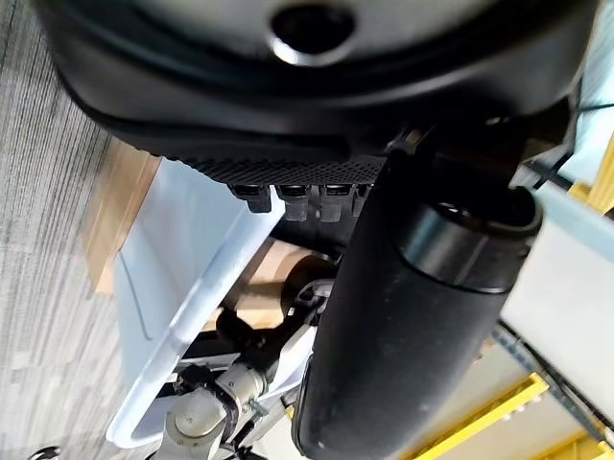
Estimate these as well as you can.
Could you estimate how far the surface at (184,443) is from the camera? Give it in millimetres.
283 mm.

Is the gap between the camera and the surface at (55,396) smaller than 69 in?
Yep.

